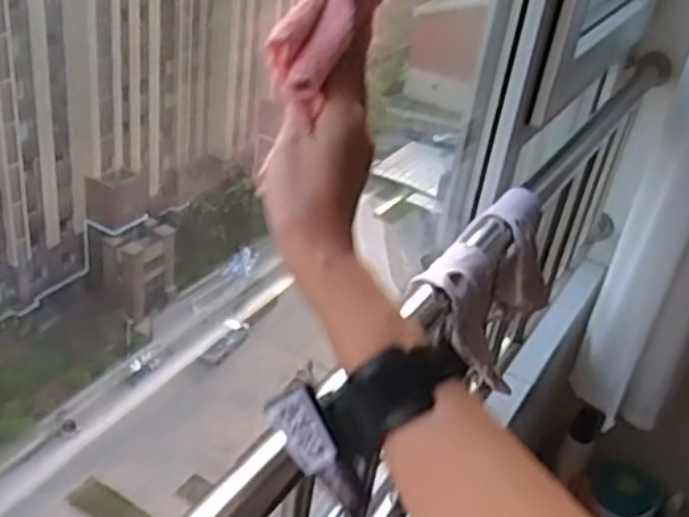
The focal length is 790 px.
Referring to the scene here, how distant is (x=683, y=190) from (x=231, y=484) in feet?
3.363

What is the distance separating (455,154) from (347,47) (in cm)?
49.9

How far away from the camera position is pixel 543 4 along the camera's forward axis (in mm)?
829

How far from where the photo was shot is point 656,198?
1309mm

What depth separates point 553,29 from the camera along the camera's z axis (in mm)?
868

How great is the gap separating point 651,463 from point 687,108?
40.43 inches

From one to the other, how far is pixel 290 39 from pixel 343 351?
172 mm

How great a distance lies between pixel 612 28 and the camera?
134.4 centimetres

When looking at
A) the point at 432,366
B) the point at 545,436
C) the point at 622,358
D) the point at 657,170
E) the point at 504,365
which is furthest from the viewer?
the point at 545,436

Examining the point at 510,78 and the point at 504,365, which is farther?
the point at 504,365

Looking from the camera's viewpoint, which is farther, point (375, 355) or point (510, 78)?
point (510, 78)

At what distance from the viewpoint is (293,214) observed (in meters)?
0.423

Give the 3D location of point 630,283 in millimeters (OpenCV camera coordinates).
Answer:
(490, 42, 1380)

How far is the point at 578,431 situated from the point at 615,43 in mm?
845

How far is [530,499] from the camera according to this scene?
371mm

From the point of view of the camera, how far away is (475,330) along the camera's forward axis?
29.00 inches

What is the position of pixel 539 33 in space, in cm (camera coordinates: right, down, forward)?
(21.0, -24.2, 85.3)

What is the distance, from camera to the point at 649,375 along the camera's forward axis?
1.406m

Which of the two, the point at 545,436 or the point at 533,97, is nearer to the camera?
the point at 533,97

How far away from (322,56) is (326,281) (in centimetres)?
12.5

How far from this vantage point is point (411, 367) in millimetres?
394

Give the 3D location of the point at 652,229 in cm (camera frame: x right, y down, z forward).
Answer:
(51.0, -4.8, 132.9)

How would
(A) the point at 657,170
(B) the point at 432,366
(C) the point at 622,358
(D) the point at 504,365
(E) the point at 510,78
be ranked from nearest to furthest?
(B) the point at 432,366, (E) the point at 510,78, (D) the point at 504,365, (A) the point at 657,170, (C) the point at 622,358
